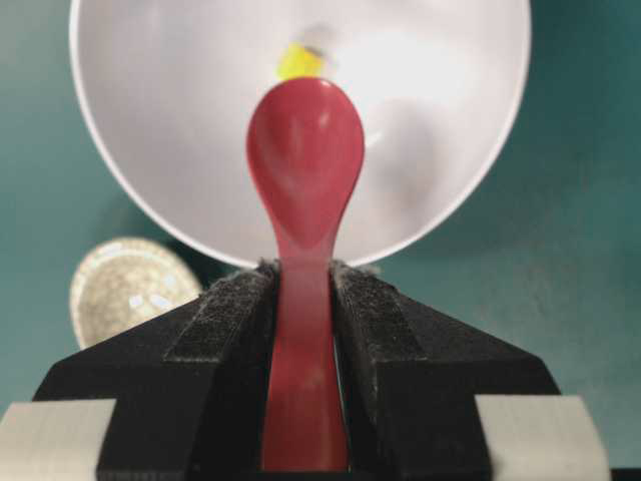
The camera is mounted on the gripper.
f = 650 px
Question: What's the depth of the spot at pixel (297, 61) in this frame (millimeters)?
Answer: 252 mm

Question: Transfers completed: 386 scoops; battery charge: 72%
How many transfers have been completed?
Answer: 386 scoops have been completed.

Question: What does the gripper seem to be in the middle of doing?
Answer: Moving a spoon over a bowl

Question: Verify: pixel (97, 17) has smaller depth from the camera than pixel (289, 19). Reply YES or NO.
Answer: YES

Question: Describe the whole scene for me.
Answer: A black gripper with pale pads at its sides holds a red spoon over a large white bowl with a small yellow object in it. A smaller, round, cream-coloured item with a speckled surface sits to the lower left. Everything rests on a teal surface.

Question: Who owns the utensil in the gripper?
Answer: I can't tell who owns it from the photo.

